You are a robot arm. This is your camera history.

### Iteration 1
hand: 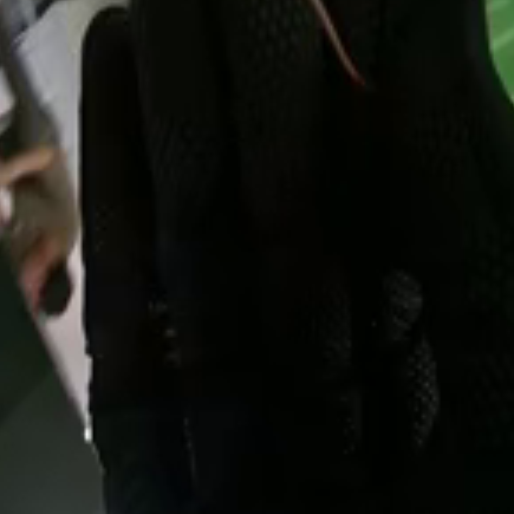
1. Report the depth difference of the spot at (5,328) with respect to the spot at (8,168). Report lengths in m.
-1.68
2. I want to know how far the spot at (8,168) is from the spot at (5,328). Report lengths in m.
1.97
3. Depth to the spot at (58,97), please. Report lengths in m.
2.62

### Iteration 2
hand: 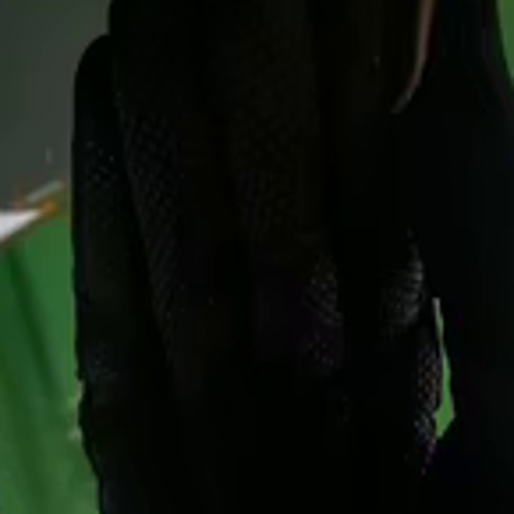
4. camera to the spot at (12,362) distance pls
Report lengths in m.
1.28

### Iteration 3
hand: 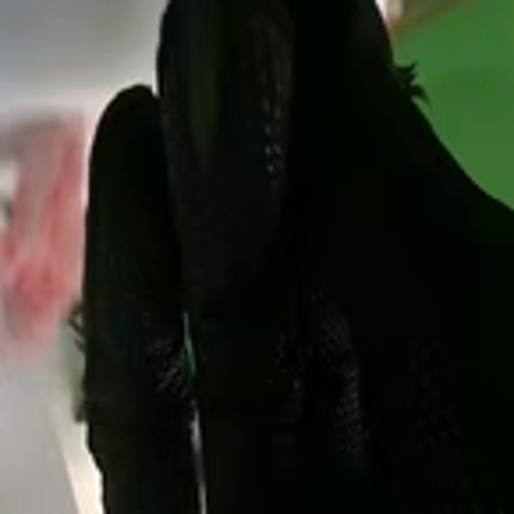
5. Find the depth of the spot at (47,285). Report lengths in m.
0.13

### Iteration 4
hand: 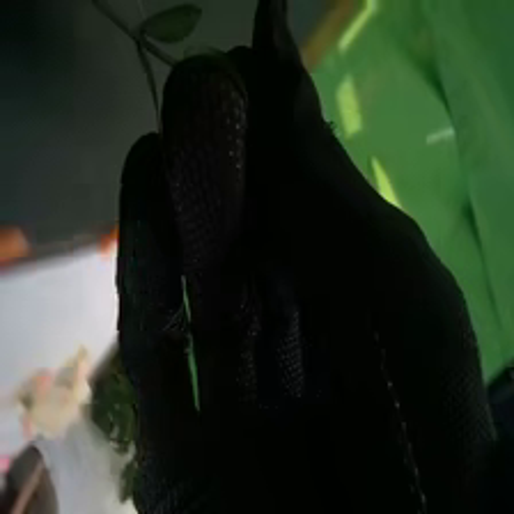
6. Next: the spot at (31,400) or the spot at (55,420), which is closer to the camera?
spot at (31,400)
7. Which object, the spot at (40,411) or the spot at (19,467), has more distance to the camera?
spot at (19,467)

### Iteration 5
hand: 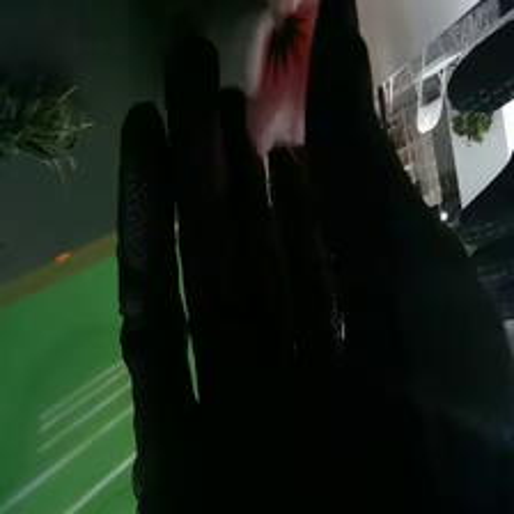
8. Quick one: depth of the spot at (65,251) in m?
0.26
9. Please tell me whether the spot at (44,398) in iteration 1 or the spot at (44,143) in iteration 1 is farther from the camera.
spot at (44,143) in iteration 1

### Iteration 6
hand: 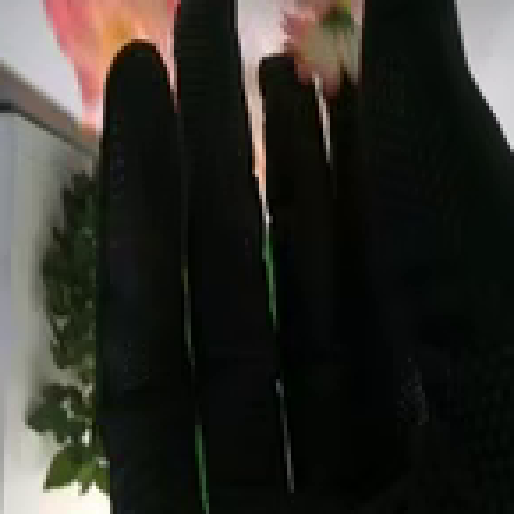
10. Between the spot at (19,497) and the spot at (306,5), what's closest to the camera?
spot at (306,5)
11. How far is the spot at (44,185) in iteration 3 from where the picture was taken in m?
0.12
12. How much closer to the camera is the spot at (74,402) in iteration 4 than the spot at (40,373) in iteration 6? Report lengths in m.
2.39
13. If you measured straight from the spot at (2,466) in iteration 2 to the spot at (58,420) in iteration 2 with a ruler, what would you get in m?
0.18
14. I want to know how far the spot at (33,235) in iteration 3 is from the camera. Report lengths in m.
0.12
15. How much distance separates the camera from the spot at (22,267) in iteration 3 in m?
0.13
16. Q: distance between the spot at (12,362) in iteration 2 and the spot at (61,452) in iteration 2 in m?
0.21
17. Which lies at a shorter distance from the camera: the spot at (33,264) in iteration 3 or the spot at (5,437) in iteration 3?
spot at (33,264) in iteration 3
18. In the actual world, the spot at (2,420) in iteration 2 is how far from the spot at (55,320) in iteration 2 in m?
0.23
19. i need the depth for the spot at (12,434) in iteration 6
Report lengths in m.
2.57
